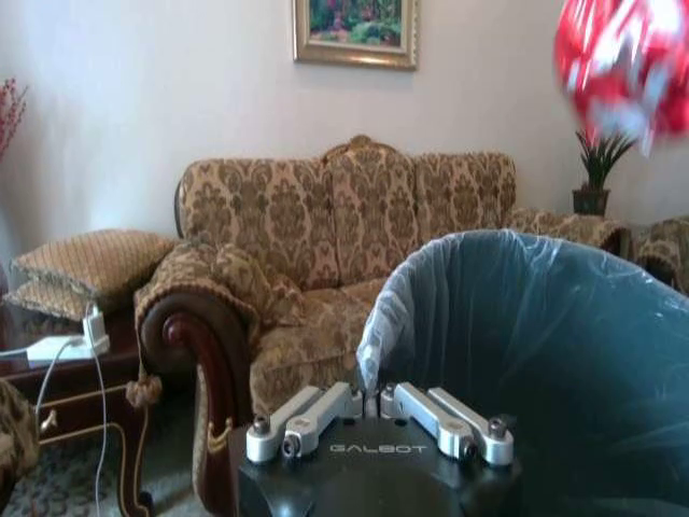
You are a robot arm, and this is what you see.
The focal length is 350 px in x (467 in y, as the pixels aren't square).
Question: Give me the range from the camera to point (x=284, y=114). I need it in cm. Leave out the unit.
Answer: 204.6

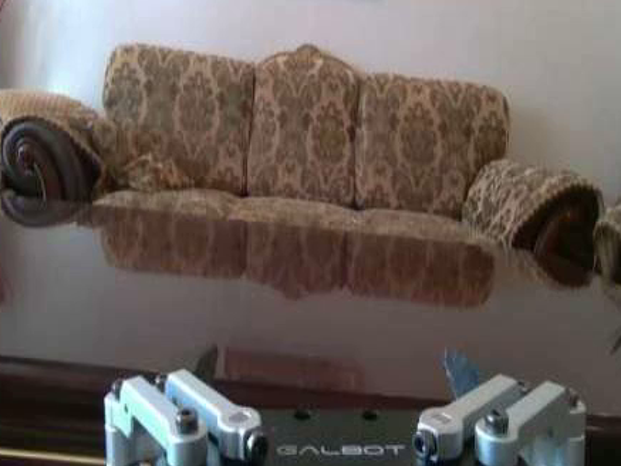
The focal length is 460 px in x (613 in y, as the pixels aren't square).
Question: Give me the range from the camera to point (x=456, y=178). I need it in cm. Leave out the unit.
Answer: 229.5

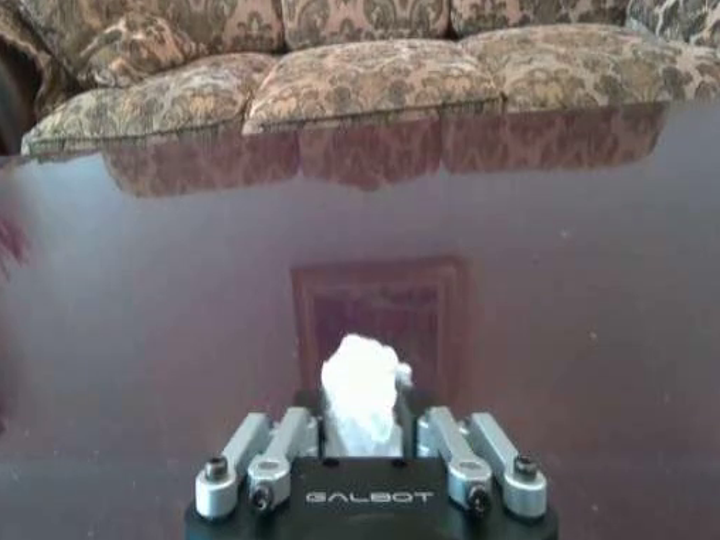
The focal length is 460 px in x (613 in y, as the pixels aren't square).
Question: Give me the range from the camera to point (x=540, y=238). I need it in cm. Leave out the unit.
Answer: 39.9

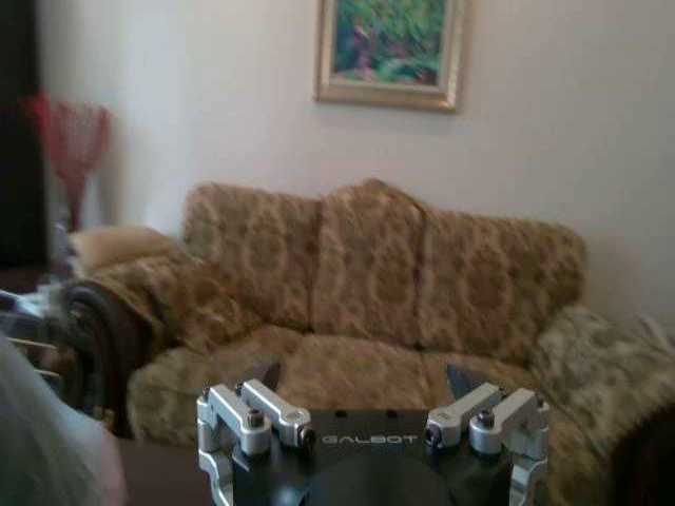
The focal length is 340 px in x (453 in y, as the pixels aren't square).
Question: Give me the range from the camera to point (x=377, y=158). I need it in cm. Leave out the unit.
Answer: 199.8

